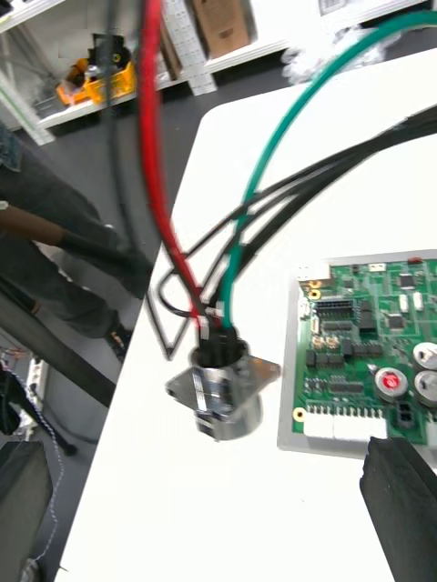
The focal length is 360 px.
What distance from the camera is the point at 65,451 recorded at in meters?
1.305

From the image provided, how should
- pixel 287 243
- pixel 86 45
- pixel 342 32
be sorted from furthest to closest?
pixel 86 45 → pixel 342 32 → pixel 287 243

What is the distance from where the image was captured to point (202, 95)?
231.8 centimetres

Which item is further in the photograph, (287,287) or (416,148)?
(416,148)

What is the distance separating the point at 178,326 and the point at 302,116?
48.8cm

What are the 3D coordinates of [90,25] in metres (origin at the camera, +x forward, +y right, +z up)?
(2.420, -0.855, 1.813)

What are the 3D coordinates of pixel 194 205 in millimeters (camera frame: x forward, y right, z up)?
(665, -39, 156)

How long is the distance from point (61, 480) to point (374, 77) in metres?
1.495

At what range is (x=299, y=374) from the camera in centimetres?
26.9

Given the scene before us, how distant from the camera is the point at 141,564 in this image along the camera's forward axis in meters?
0.366

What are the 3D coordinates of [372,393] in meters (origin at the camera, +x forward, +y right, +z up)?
(0.241, 0.107, -0.071)

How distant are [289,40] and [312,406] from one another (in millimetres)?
2390

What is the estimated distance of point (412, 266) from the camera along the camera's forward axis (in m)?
0.282

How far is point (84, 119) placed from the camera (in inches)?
117.82

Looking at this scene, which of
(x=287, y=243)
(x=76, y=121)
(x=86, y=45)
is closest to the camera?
(x=287, y=243)

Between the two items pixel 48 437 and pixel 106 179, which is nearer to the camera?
pixel 48 437

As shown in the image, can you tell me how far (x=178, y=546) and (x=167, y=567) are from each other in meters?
0.022

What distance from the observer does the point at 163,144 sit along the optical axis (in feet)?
7.055

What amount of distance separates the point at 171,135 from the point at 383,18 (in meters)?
1.378

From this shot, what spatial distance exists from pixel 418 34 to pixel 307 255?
2.028 metres

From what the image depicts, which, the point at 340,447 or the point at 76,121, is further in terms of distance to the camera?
the point at 76,121

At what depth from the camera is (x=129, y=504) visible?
15.93 inches

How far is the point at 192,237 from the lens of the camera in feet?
2.028
